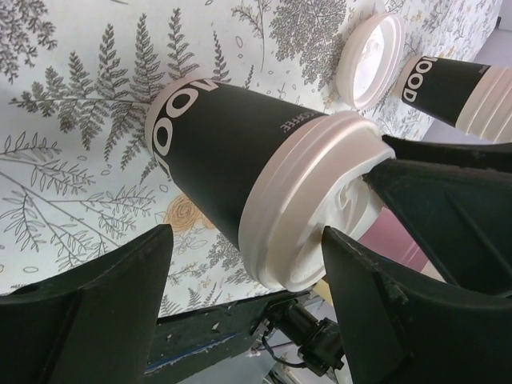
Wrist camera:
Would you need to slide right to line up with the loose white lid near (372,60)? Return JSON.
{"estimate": true}
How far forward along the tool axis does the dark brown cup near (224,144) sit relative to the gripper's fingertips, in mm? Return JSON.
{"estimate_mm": 22}
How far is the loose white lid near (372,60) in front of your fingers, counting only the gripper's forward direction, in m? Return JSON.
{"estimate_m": 0.234}
